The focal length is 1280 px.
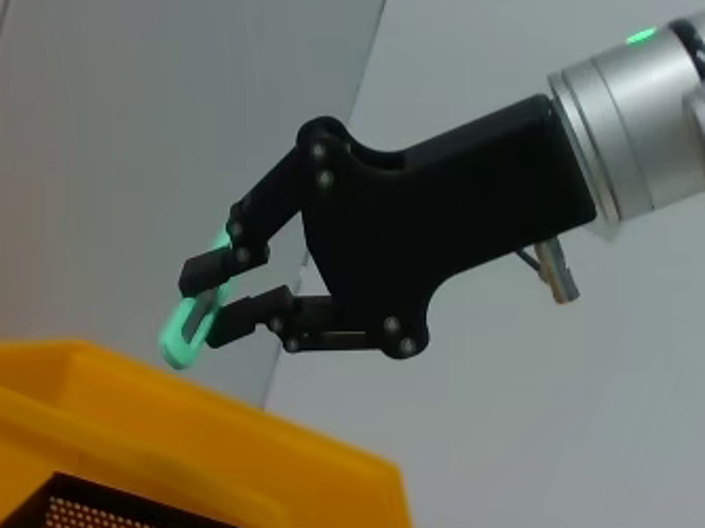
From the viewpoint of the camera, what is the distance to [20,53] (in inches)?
23.44

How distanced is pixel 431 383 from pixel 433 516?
0.306 feet

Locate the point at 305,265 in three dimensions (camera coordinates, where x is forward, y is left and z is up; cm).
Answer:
(96.3, 3.6, -0.1)

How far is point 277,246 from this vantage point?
0.913 meters

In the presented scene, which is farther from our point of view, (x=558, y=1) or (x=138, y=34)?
(x=558, y=1)

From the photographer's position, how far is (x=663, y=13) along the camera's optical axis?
885 millimetres

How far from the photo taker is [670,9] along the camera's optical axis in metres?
0.884

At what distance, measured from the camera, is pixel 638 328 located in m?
0.884

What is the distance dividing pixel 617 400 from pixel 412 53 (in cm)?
28.6

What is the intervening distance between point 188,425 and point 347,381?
1.108ft

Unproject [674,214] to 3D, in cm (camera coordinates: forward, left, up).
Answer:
(87.7, -21.6, 3.4)

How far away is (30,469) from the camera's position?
0.508 meters

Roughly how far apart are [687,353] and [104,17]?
1.494 ft

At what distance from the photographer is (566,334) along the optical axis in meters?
0.899

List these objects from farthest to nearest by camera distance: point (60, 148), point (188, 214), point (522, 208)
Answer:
point (188, 214), point (60, 148), point (522, 208)

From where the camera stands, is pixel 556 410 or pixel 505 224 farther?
pixel 556 410

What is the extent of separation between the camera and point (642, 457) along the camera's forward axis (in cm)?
88.1

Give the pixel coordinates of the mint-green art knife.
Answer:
[191, 328]
